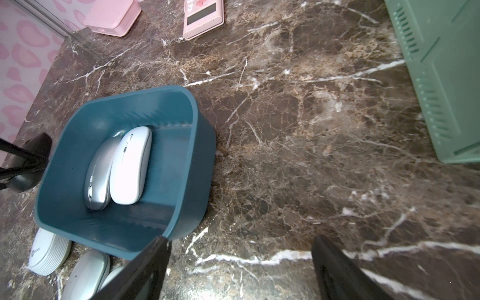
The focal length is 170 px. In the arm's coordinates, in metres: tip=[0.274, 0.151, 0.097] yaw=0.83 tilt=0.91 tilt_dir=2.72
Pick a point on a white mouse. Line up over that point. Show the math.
White mouse: pixel (131, 166)
Spot straight below the gripper: (270, 237)
Gap right in the picture ≈ -0.186 m
Gap up in the picture ≈ 0.079 m
Picture right, in the arm's axes = (cos(yaw), sin(yaw)) = (cos(0.83), sin(0.83)) = (0.675, 0.738)
Picture up, in the arm's axes = (-sin(yaw), cos(yaw)) = (-0.738, 0.675)
Move = gap right × picture right + gap up × picture up = -0.186 × (0.675, 0.738) + 0.079 × (-0.738, 0.675) = (-0.184, -0.084) m
Target = tip + move = (0.274, 0.151) + (-0.184, -0.084) = (0.090, 0.067) m
Length of the move = √((-0.184)² + (-0.084)²) = 0.202 m
Lined up before moving (within 0.02 m)? 0.202 ≥ 0.02, so no
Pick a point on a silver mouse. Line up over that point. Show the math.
Silver mouse: pixel (100, 174)
Spot straight below the gripper: (270, 237)
Gap right in the picture ≈ -0.248 m
Gap up in the picture ≈ 0.074 m
Picture right, in the arm's axes = (cos(yaw), sin(yaw)) = (cos(0.83), sin(0.83)) = (0.675, 0.738)
Picture up, in the arm's axes = (-sin(yaw), cos(yaw)) = (-0.738, 0.675)
Move = gap right × picture right + gap up × picture up = -0.248 × (0.675, 0.738) + 0.074 × (-0.738, 0.675) = (-0.222, -0.133) m
Target = tip + move = (0.274, 0.151) + (-0.222, -0.133) = (0.052, 0.018) m
Length of the move = √((-0.222)² + (-0.133)²) = 0.259 m
Lined up before moving (within 0.02 m)? 0.259 ≥ 0.02, so no
